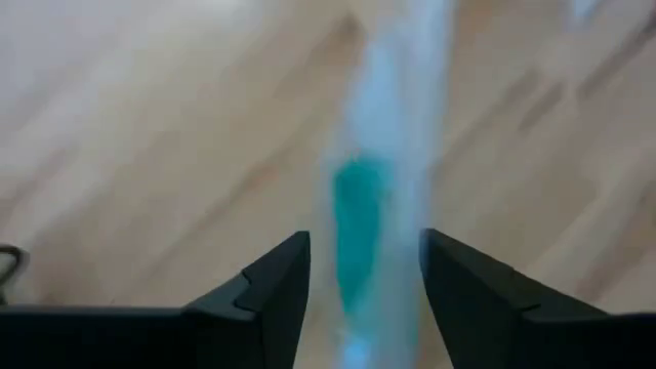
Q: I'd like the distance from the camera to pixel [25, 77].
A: Approximately 295 mm
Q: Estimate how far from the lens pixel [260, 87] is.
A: Approximately 255 mm
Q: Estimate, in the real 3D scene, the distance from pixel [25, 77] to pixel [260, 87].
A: Approximately 225 mm
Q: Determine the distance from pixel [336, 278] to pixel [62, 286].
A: Approximately 205 mm
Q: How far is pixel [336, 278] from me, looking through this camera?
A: Approximately 215 mm
